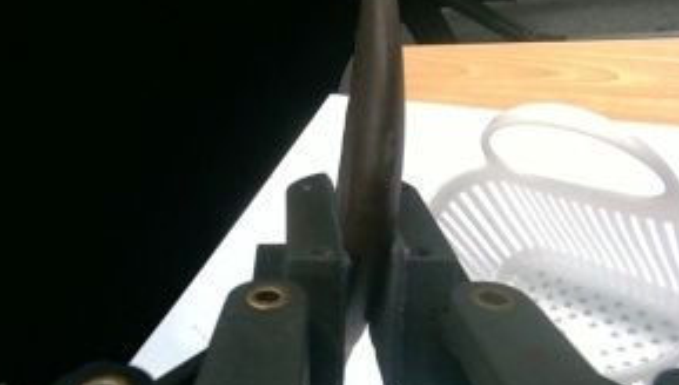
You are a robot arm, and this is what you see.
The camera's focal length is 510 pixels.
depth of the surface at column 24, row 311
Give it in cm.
99 centimetres
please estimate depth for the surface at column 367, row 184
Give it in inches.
3 inches
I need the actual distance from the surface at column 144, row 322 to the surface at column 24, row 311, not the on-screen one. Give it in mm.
258 millimetres
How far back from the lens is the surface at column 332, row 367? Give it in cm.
8 centimetres
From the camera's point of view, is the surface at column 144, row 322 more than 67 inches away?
no
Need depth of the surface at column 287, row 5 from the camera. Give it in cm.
123 centimetres
